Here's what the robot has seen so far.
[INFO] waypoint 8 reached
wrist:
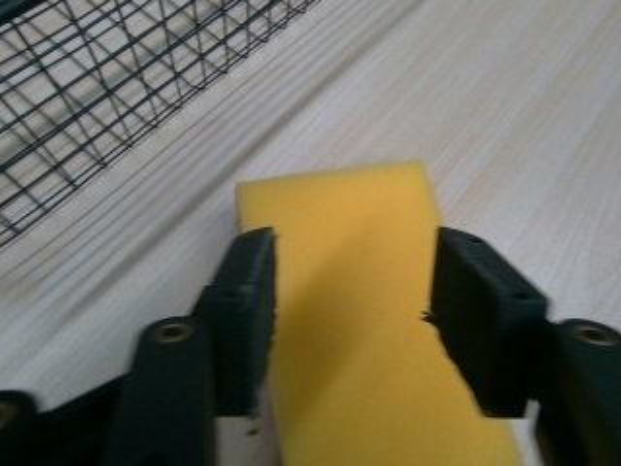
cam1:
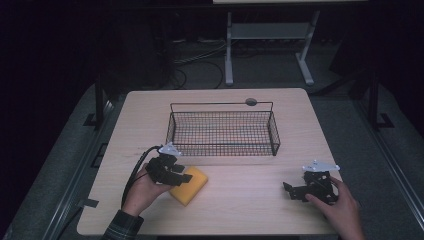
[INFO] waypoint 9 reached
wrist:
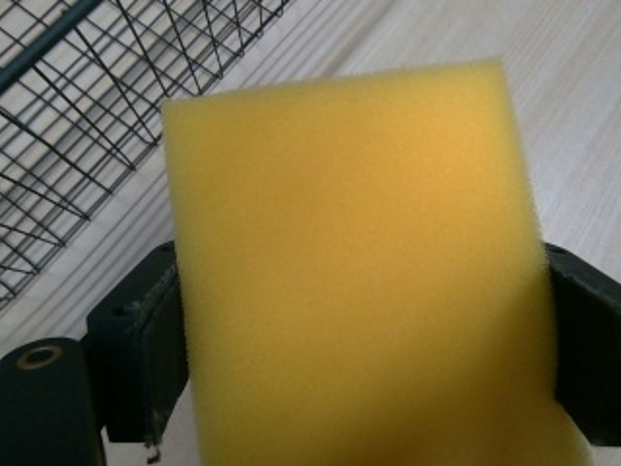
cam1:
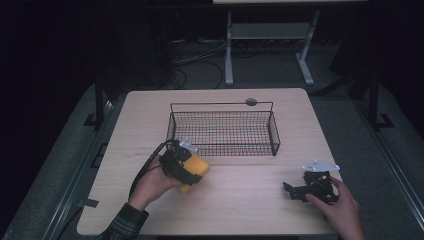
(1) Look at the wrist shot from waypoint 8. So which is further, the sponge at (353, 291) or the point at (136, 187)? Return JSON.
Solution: {"answer": "point at (136, 187)"}
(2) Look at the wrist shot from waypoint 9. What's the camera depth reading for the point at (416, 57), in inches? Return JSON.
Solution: {"answer_in": 7.4}
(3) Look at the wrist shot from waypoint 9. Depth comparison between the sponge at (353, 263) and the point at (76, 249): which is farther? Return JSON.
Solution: {"answer": "point at (76, 249)"}
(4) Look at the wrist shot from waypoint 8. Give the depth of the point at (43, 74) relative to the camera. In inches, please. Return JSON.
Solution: {"answer_in": 6.9}
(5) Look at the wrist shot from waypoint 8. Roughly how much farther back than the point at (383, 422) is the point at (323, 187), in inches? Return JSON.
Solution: {"answer_in": 0.9}
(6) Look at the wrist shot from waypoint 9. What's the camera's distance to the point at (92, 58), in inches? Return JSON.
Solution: {"answer_in": 7.0}
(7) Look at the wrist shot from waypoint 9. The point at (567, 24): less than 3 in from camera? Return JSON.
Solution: {"answer": false}
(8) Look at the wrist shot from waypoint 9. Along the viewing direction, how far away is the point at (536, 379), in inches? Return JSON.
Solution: {"answer_in": 3.1}
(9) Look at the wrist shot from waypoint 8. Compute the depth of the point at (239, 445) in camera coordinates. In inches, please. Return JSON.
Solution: {"answer_in": 5.7}
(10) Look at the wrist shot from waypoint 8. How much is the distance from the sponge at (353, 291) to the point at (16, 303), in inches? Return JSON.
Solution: {"answer_in": 4.6}
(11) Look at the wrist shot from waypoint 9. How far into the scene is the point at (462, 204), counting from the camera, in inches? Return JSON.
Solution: {"answer_in": 3.1}
